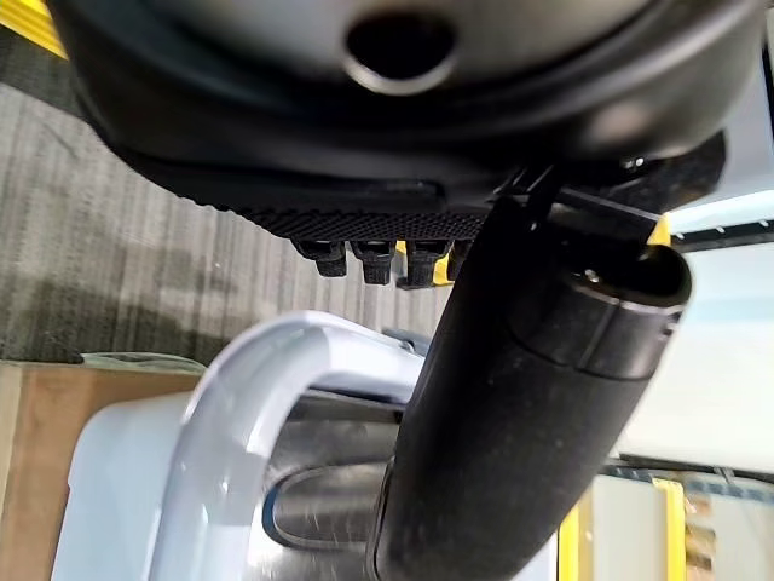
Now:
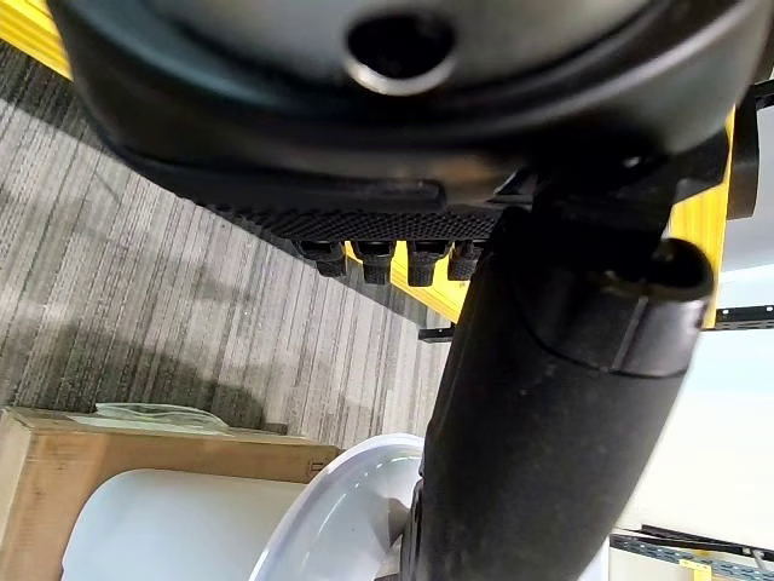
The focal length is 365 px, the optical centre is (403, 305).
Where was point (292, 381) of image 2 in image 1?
hidden
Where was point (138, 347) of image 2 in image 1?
[114, 301]
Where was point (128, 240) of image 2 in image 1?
[89, 194]
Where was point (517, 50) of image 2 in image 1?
on the gripper
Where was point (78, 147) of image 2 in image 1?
[25, 99]
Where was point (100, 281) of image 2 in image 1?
[68, 236]
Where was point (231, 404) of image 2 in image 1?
[213, 352]
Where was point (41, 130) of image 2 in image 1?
out of view
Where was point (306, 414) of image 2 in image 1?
hidden
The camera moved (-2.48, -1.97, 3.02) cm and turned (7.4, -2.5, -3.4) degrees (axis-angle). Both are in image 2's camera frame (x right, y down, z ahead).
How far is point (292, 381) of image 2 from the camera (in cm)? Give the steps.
Match in image 1: hidden, so can't triangulate
Estimated depth ≈ 73.8 cm
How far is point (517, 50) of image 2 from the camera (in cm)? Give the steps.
Match in image 1: it moves with the camera, so can't triangulate
Estimated depth ≈ 4.4 cm
